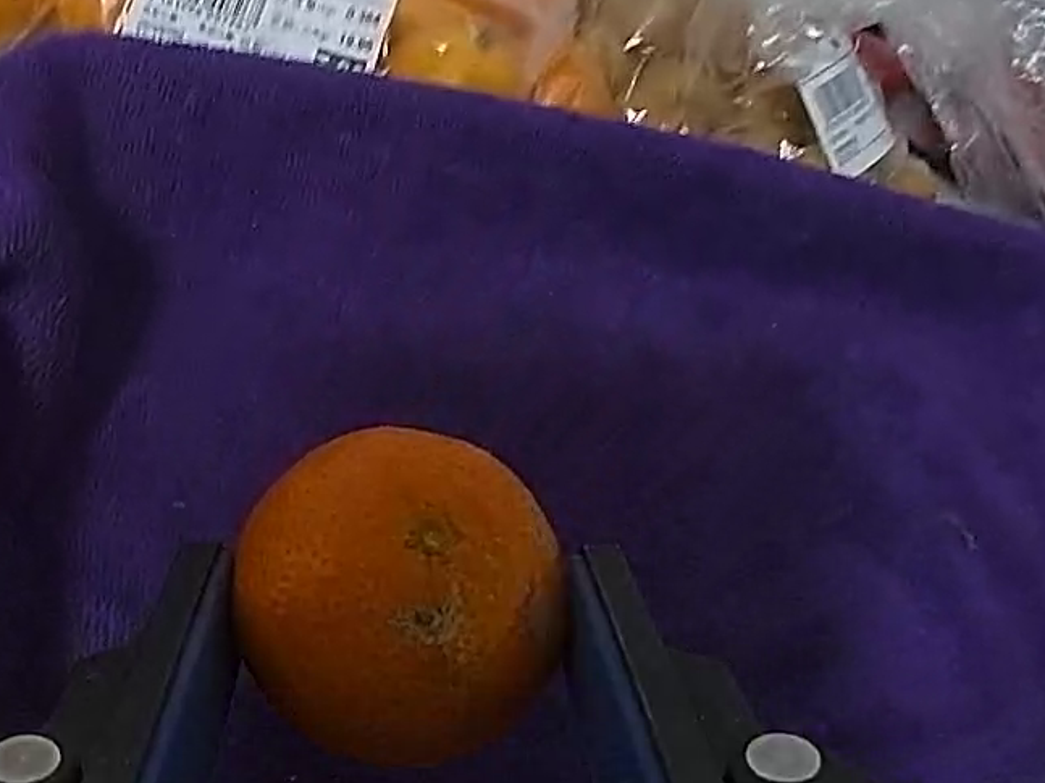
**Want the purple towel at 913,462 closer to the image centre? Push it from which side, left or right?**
right

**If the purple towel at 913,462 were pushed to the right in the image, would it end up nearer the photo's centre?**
no

